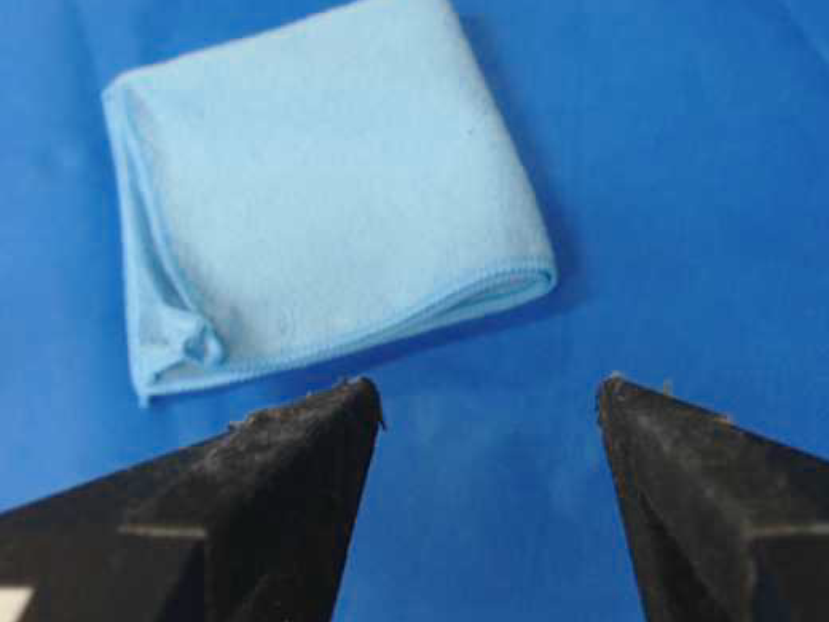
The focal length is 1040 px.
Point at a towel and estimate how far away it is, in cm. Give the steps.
Location: (319, 187)
Edges: (122, 238), (506, 130)
Apparent span = √((506 − 122)² + (238 − 130)²) = 399 px
Real span ≈ 14.1 cm
Distance = focal length × real span / apparent span = 1040 × 14.1 / 399 = 36.8 cm
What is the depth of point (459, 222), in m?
0.354
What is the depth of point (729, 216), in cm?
36.4
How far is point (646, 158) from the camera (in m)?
0.379
